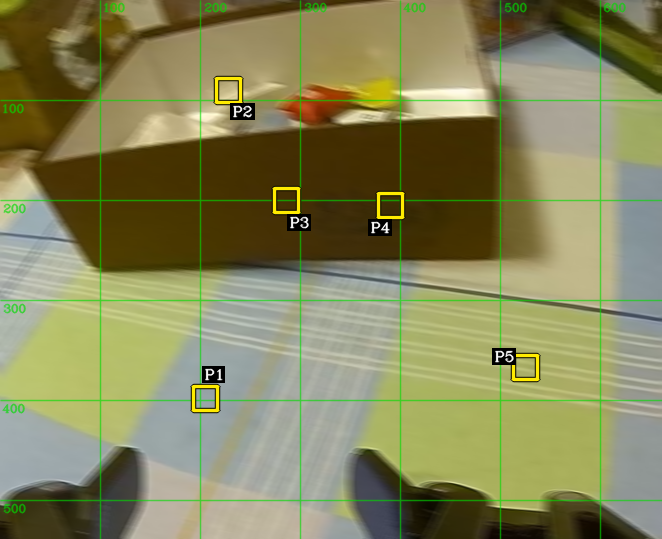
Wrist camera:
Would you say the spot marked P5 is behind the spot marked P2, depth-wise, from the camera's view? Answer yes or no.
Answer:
No.
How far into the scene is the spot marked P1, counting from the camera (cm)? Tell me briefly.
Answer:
The spot marked P1 is at a depth of 37.2cm.
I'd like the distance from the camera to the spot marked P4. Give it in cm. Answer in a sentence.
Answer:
In camera coordinates, the spot marked P4 has a depth of 38.9cm.
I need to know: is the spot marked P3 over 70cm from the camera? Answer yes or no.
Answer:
No.
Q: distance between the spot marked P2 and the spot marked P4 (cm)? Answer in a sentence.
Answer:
The actual distance between the spot marked P2 and the spot marked P4 is close to 31.2cm.
